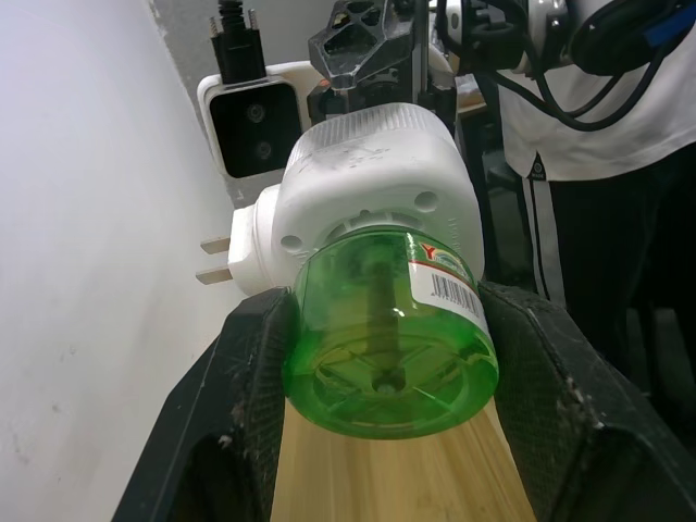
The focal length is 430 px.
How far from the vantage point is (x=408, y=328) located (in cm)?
7.4

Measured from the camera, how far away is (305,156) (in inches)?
4.57

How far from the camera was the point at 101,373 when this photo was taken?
30.4 centimetres

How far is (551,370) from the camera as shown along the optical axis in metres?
0.063

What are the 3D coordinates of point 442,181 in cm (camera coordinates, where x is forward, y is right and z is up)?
(10.1, 2.2, 1.8)

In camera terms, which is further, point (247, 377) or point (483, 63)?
point (483, 63)

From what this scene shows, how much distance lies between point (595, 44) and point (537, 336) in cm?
24.8

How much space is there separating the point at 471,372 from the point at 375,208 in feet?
0.134

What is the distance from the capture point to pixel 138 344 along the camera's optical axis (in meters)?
0.360

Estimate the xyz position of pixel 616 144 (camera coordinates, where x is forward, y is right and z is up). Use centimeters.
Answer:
(61.1, 38.6, 16.7)

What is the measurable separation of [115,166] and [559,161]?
0.625m

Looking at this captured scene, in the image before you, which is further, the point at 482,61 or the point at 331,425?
the point at 482,61

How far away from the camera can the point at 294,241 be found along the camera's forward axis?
0.108 m

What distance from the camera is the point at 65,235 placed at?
0.319 m

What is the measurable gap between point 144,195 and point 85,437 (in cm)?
28.0

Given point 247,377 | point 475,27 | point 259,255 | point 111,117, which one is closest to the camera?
point 247,377

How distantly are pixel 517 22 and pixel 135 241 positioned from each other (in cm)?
37.3

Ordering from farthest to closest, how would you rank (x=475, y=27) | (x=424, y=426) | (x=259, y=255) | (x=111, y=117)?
(x=111, y=117) → (x=475, y=27) → (x=259, y=255) → (x=424, y=426)

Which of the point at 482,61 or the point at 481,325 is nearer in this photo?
the point at 481,325

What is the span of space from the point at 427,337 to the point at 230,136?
138 mm

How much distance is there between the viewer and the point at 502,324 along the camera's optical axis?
0.081 m

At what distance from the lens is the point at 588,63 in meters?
0.253

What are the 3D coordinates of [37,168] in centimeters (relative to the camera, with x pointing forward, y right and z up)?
(31.5, -23.1, 6.8)
